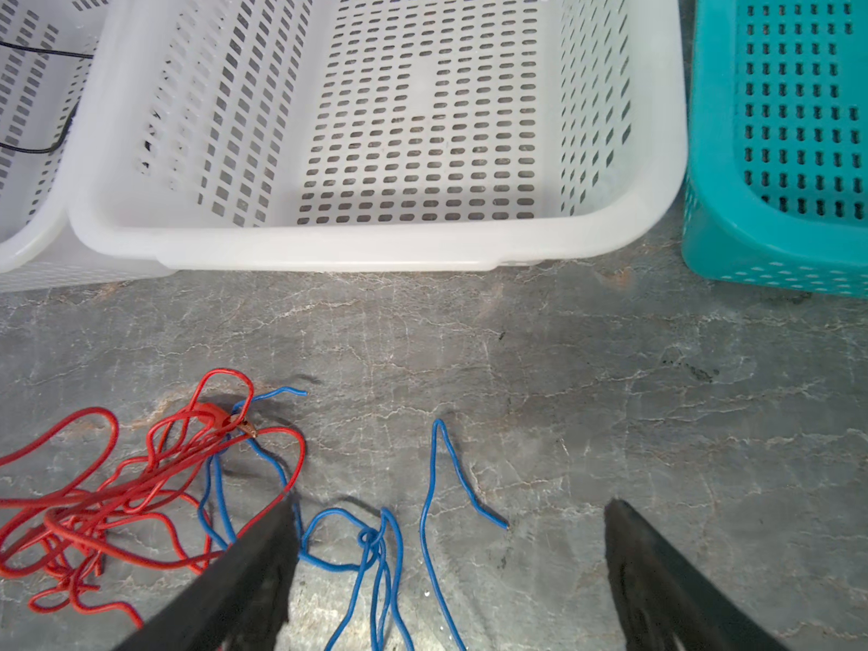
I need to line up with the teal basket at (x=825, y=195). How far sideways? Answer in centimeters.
The TCP must translate sideways to align with the teal basket at (x=825, y=195), by 21.5cm to the right.
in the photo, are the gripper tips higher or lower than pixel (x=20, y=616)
The gripper tips are higher in the photo.
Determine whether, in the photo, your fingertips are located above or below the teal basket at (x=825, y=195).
In the photo, the fingertips are below the teal basket at (x=825, y=195).
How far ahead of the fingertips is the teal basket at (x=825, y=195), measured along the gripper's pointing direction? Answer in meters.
Looking down the gripper's axis, the fingertips are behind the teal basket at (x=825, y=195) by 0.148m.
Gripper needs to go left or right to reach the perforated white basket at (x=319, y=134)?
With the gripper as reference, the perforated white basket at (x=319, y=134) sits to the left.
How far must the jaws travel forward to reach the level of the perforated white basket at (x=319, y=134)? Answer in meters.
Looking down the gripper's axis, the fingertips are behind the perforated white basket at (x=319, y=134) by 0.250m.
